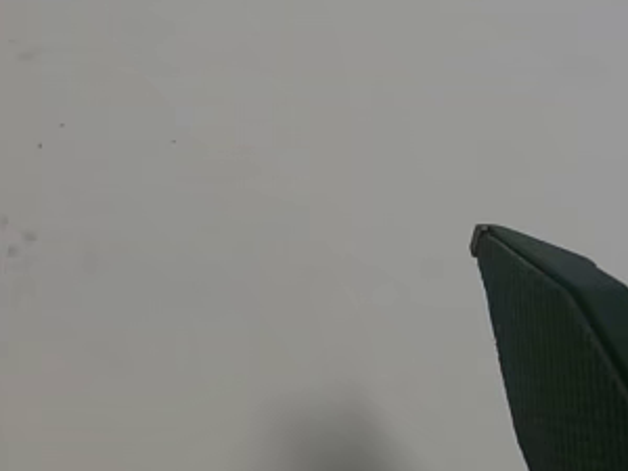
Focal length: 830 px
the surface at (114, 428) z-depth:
6 inches
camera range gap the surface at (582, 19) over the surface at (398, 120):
2 inches
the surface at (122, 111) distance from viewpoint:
9 inches
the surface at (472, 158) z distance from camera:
9 inches
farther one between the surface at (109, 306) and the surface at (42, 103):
the surface at (42, 103)
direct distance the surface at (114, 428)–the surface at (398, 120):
5 inches
